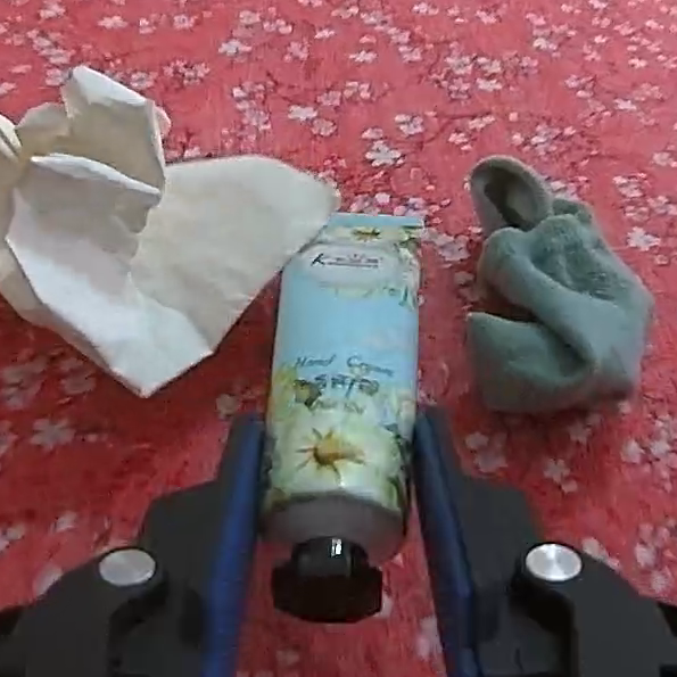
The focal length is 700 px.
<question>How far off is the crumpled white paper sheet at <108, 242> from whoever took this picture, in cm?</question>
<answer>13.4 cm, roughly.</answer>
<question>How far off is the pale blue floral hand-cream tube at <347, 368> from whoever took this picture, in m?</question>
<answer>Roughly 0.122 m from the viewpoint.</answer>
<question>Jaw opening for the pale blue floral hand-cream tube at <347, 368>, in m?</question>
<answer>It's about 0.026 m across.</answer>
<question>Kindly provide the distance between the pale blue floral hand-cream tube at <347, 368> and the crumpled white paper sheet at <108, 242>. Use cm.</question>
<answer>Roughly 5.4 cm in a straight line.</answer>
